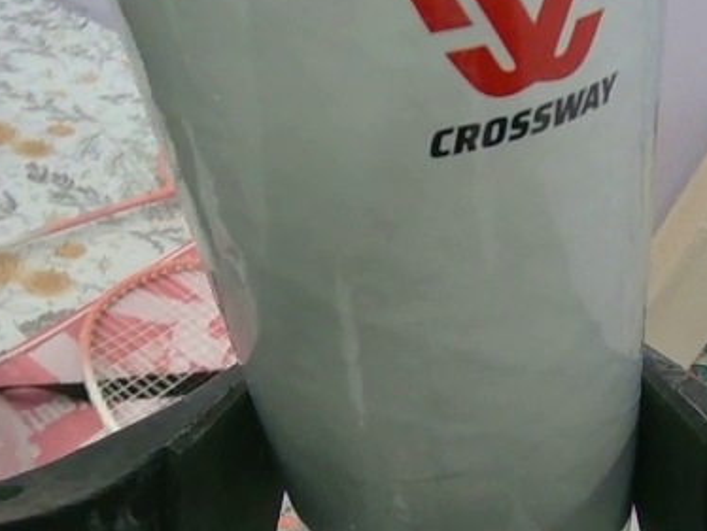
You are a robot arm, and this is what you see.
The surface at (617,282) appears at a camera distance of 9.6 centimeters.
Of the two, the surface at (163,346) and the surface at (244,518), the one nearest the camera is the surface at (244,518).
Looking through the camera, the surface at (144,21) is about 8.2 centimeters away.
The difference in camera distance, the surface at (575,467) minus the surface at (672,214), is -45.7 centimeters.
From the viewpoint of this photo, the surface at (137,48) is 8.6 centimeters away.
